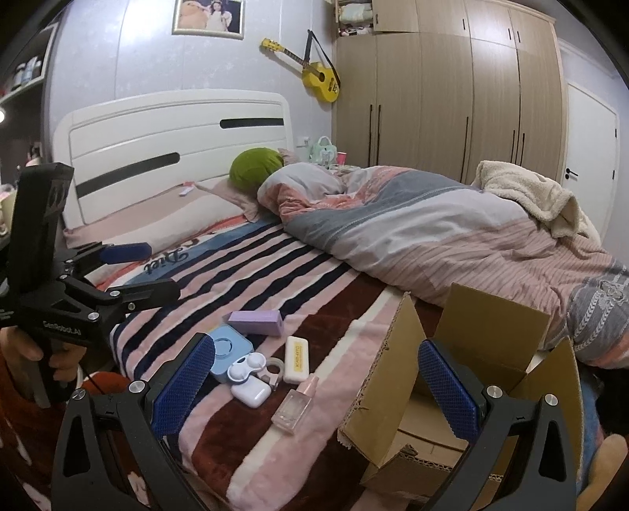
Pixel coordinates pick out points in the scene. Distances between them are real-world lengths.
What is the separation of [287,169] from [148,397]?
819mm

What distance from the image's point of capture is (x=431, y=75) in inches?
51.96

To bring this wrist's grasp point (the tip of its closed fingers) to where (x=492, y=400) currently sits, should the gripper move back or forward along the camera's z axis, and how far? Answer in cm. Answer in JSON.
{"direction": "back", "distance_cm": 6.9}

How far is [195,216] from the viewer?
0.746m

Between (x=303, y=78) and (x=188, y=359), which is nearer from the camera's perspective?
(x=188, y=359)

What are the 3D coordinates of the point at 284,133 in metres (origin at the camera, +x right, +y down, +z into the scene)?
(-0.204, -0.928, 1.479)

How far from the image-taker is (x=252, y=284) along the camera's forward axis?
526mm

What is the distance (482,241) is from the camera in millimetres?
463

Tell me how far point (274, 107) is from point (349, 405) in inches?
65.60

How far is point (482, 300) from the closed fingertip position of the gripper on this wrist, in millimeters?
182

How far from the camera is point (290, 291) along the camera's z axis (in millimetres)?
510

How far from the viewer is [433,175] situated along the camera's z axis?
0.625 metres

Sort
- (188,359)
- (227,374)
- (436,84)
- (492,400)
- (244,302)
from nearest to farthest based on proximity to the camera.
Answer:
(492,400) → (188,359) → (227,374) → (244,302) → (436,84)

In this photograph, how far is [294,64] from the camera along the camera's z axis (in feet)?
4.607

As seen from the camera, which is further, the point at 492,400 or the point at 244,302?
the point at 244,302

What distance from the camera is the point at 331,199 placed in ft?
2.689

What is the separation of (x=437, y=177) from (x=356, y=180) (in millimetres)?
360

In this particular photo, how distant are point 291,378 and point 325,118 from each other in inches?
89.73

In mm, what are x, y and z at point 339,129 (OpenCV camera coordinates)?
(250, -1342, 2064)

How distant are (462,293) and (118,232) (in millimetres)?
891

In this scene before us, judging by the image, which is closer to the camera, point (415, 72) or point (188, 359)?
point (188, 359)

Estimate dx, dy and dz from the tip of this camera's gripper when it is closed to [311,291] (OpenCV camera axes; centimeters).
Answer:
(-0.5, 1.4, 37.6)

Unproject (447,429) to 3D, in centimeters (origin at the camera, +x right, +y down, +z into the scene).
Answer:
(17.2, 20.9, 22.5)

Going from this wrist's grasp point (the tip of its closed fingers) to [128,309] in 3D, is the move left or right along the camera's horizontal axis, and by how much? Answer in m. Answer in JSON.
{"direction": "left", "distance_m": 0.112}

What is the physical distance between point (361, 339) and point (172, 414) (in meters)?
0.346

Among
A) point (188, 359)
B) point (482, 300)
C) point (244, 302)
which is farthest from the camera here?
point (244, 302)

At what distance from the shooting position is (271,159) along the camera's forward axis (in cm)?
88.0
